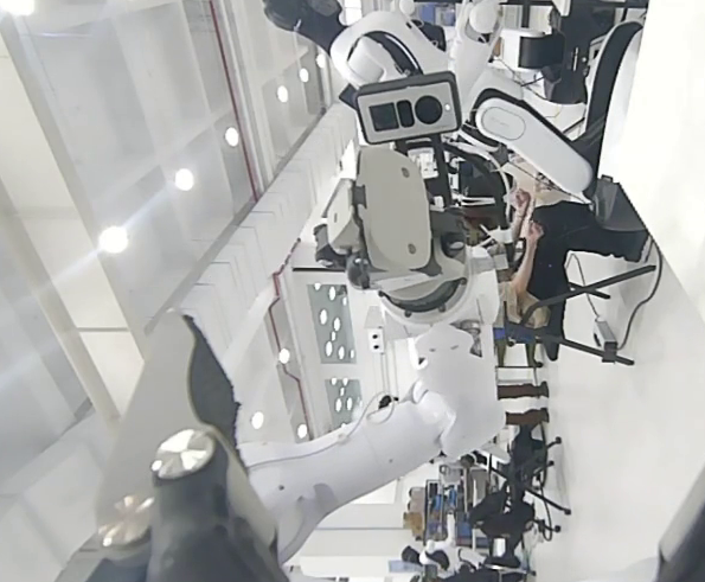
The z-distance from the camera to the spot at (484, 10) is 1.36 metres.
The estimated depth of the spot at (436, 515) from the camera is 4.60 metres.
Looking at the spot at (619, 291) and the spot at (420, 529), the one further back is the spot at (420, 529).
